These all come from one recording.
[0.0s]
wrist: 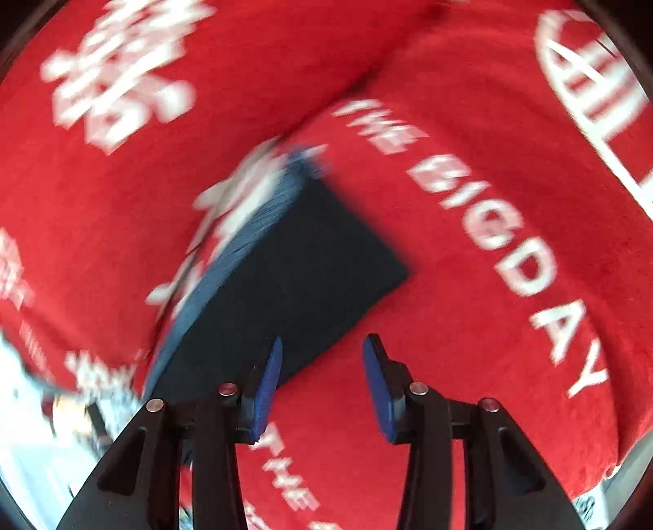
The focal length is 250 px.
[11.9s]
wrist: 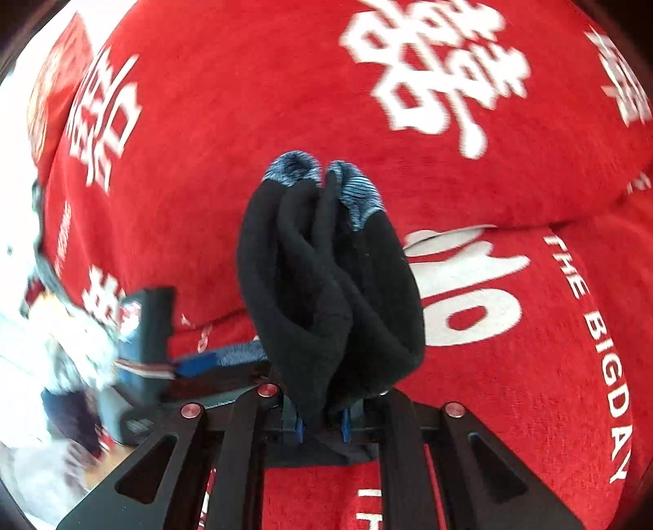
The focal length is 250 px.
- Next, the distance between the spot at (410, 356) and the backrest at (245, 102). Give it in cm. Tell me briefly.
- Straight line: 25.2 centimetres.
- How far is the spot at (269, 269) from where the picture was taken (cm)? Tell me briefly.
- Close to 8.0 centimetres.
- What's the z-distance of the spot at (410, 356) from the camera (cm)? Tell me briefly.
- About 7.1 centimetres from the camera.
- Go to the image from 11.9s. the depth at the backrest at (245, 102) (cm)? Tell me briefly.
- 19.4 centimetres, roughly.
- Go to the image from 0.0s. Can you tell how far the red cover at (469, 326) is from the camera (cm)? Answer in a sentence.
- It's 14.8 centimetres away.
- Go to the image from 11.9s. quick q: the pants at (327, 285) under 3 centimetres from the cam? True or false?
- False
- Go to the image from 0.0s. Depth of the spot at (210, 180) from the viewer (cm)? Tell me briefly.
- 27.0 centimetres, roughly.
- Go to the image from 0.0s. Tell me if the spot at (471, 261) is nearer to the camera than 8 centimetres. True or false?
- False
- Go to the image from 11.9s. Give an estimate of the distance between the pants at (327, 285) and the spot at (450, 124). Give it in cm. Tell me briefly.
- About 22.0 centimetres.
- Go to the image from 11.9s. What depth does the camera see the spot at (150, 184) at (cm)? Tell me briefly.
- 26.3 centimetres or so.
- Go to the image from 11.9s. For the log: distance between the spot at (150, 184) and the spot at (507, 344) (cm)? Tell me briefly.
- 46.7 centimetres
